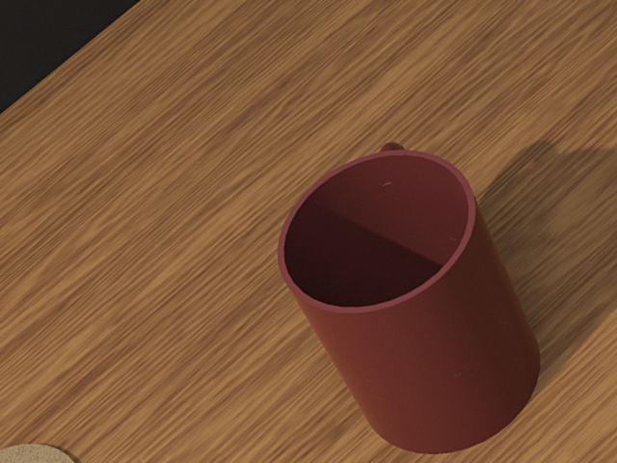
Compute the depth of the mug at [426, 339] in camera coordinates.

700 millimetres

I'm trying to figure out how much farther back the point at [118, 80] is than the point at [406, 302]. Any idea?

346 millimetres

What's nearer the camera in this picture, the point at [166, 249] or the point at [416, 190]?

the point at [416, 190]

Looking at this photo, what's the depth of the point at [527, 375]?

758 millimetres

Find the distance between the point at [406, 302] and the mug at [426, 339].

27 millimetres

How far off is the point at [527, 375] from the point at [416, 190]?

100 millimetres

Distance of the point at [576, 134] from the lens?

860 millimetres

